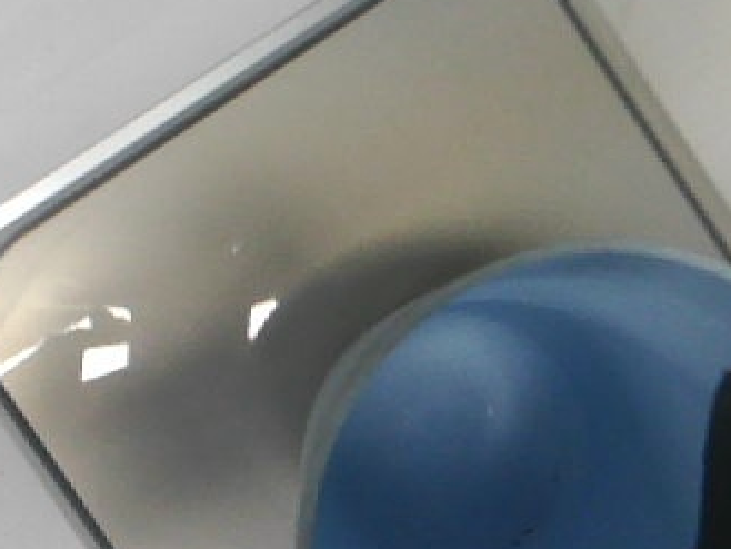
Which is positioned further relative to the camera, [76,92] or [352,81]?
[76,92]

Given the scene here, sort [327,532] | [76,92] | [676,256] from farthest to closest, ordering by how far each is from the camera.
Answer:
1. [76,92]
2. [327,532]
3. [676,256]

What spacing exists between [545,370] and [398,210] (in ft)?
0.135

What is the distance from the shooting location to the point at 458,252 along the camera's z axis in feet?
0.683

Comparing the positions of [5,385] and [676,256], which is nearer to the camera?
[676,256]

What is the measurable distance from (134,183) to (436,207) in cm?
5.7

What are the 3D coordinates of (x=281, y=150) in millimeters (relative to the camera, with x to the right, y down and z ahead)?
(-16, -24, 205)

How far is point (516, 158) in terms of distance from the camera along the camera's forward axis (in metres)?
0.210

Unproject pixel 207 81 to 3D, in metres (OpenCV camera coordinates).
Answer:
(-0.031, -0.038, 0.212)

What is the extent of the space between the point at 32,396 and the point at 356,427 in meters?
0.062

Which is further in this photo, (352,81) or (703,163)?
(703,163)

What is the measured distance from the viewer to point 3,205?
0.695 feet

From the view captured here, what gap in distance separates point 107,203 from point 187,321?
0.087 feet

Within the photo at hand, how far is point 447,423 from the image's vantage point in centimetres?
21.5

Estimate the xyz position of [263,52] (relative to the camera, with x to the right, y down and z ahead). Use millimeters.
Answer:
(-20, -43, 208)

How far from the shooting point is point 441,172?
0.208 m

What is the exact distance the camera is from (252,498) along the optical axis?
206mm

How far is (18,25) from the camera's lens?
23.1cm

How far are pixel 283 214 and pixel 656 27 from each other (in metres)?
0.103

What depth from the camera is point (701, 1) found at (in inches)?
9.90

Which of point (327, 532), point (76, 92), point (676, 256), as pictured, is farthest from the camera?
point (76, 92)

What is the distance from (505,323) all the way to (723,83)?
0.088 meters

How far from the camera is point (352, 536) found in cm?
20.6
